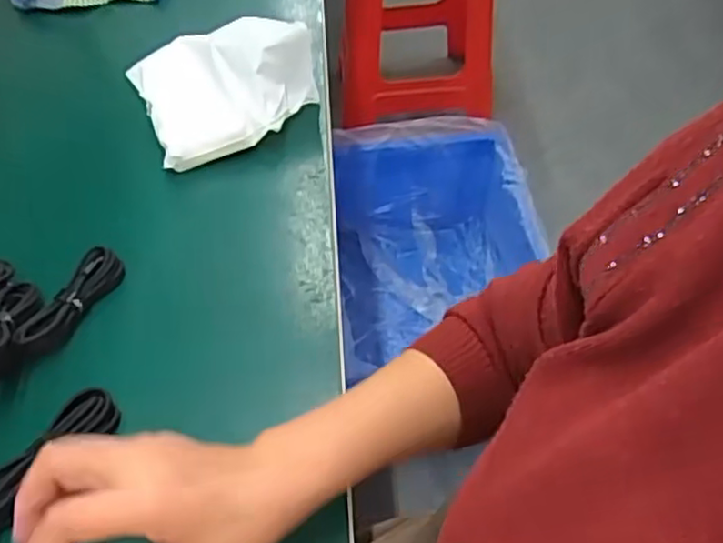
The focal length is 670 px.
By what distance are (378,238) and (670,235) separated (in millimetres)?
1402

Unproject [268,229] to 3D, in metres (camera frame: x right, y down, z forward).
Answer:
(-0.104, -0.043, 0.748)

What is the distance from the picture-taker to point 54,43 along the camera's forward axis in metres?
0.824

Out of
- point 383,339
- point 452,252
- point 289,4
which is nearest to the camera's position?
point 289,4

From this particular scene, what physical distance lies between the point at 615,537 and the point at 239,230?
0.577 m

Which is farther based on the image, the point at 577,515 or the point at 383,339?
the point at 383,339

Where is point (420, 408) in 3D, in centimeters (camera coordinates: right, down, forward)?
(3.4, 8.2, 39.4)

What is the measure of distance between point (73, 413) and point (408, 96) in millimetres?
1516

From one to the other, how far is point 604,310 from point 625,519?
80mm

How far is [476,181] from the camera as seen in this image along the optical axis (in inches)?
63.92

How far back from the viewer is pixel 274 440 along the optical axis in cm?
36.0

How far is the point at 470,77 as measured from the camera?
1.927 meters

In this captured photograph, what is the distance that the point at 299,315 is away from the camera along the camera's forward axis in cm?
83.2

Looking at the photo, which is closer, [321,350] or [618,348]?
[618,348]

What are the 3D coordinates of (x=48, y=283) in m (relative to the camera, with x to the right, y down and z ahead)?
(-0.344, 0.014, 0.720)

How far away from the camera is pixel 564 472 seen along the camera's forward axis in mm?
243

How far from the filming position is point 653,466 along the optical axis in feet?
0.716

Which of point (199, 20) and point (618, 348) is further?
point (199, 20)

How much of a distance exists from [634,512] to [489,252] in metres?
1.406

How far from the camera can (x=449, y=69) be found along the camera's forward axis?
2351 millimetres

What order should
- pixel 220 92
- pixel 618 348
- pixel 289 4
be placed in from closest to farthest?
1. pixel 618 348
2. pixel 220 92
3. pixel 289 4

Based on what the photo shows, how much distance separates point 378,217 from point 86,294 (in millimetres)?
1142

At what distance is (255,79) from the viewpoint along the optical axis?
644 millimetres
